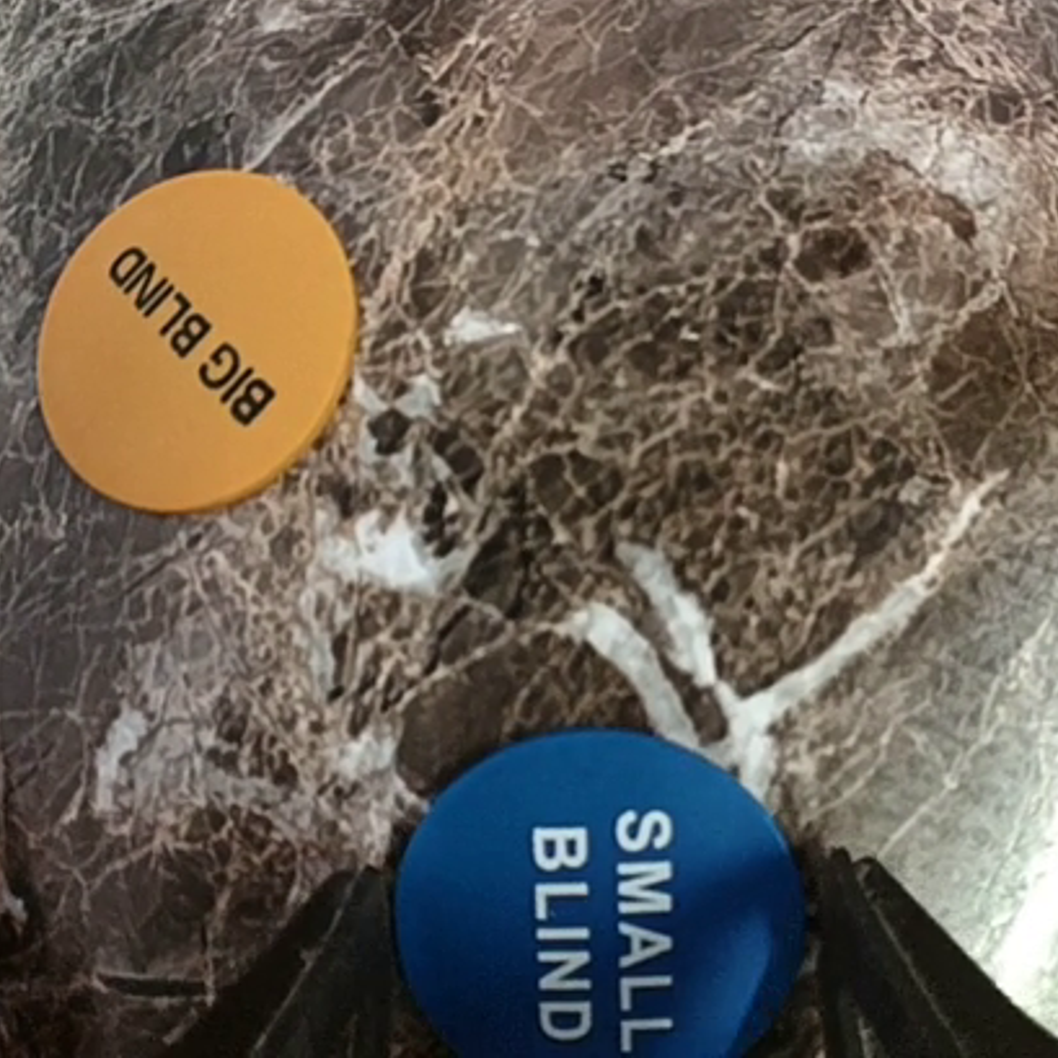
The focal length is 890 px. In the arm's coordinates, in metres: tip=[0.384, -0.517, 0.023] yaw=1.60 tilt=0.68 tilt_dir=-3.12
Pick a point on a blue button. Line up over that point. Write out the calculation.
Blue button: pixel (598, 896)
Spot straight below the gripper: (607, 911)
Error right in the image: about -0.001 m
Error up in the image: about 0.001 m
Image right, in the arm's axes = (cos(yaw), sin(yaw)) = (cos(1.60), sin(1.60)) = (-0.029, 1.000)
Image up, in the arm's axes = (-sin(yaw), cos(yaw)) = (-1.000, -0.029)
Move = error right * image right + error up * image up = -0.001 * (-0.029, 1.000) + 0.001 * (-1.000, -0.029) = (-0.001, -0.001) m
Target = tip + move = (0.384, -0.517) + (-0.001, -0.001) = (0.383, -0.518) m
Distance to move = sqrt((-0.001)^2 + (-0.001)^2) = 0.001 m
Lined up before the move (within 0.02 m)? 0.001 < 0.02, so yes
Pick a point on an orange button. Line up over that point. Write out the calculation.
Orange button: pixel (203, 319)
Spot straight below the gripper: (607, 911)
Error right in the image: about -0.053 m
Error up in the image: about 0.074 m
Image right, in the arm's axes = (cos(yaw), sin(yaw)) = (cos(1.60), sin(1.60)) = (-0.029, 1.000)
Image up, in the arm's axes = (-sin(yaw), cos(yaw)) = (-1.000, -0.029)
Move = error right * image right + error up * image up = -0.053 * (-0.029, 1.000) + 0.074 * (-1.000, -0.029) = (-0.072, -0.055) m
Target = tip + move = (0.384, -0.517) + (-0.072, -0.055) = (0.312, -0.572) m
Distance to move = sqrt((-0.072)^2 + (-0.055)^2) = 0.091 m
Lined up before the move (within 0.02 m)? 0.091 >= 0.02, so no
